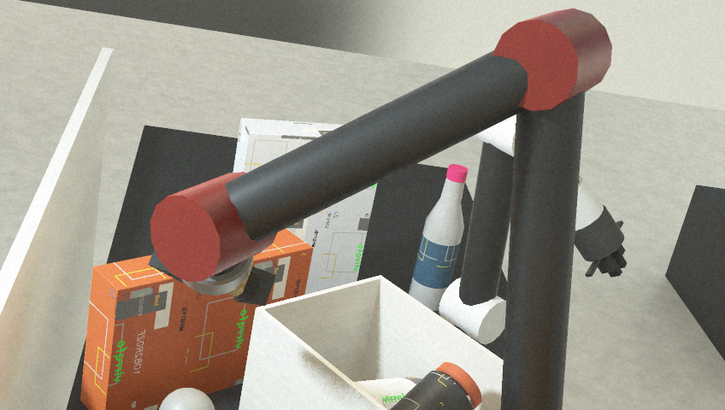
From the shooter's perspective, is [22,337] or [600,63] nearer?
[600,63]

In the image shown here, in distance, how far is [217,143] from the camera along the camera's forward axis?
7.000 ft

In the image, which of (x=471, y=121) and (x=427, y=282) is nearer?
(x=471, y=121)

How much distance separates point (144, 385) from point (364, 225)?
42.2cm

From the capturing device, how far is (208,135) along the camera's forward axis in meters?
2.165

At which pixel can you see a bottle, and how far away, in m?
(440, 242), 1.629 m

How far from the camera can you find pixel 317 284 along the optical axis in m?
1.582

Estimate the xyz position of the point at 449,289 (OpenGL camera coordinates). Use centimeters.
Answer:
(11.5, -11.3, -142.4)

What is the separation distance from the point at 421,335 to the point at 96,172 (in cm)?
98.4

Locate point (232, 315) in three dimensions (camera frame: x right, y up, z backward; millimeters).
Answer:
(-161, -138, -1338)

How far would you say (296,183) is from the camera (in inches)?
32.06

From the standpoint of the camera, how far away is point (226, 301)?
132.0cm

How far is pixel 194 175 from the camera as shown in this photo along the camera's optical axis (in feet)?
6.480

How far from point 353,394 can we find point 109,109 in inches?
138.89

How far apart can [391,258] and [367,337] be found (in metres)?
0.419

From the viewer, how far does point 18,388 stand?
1.410 m

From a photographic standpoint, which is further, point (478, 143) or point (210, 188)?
point (478, 143)

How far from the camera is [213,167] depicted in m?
2.023
